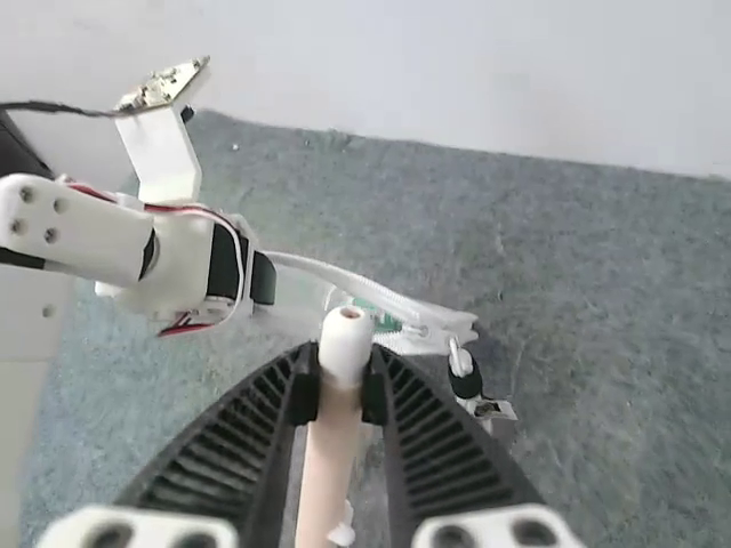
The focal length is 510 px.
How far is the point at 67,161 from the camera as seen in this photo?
1031 mm

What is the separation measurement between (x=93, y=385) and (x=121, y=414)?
0.064 metres

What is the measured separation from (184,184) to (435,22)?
317 mm

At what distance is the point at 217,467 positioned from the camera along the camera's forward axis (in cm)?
8.8

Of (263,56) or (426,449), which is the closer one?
(426,449)

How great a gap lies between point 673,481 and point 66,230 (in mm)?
373

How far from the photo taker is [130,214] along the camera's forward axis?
0.720ft

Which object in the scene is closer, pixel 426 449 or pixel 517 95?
pixel 426 449

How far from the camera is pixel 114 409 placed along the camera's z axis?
1.696 feet

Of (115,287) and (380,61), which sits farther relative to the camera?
(380,61)

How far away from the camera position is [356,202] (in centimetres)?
61.6

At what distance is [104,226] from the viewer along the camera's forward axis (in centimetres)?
20.8

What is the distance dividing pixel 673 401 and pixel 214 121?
0.728 metres

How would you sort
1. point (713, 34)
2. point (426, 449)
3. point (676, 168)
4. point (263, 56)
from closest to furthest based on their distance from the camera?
point (426, 449), point (713, 34), point (676, 168), point (263, 56)

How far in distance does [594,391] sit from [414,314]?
0.601 feet

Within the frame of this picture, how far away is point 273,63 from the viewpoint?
0.599 meters

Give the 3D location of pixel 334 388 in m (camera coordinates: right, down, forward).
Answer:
(-0.011, 0.029, 0.130)

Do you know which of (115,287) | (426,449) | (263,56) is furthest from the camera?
(263,56)

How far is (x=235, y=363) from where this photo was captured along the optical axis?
1.670ft

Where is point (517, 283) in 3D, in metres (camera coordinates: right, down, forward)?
(0.132, 0.008, 0.480)

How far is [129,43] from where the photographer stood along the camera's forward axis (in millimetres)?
682

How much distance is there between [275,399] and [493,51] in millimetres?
442

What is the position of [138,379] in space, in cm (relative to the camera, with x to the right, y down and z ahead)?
(-24.5, 10.8, 53.3)
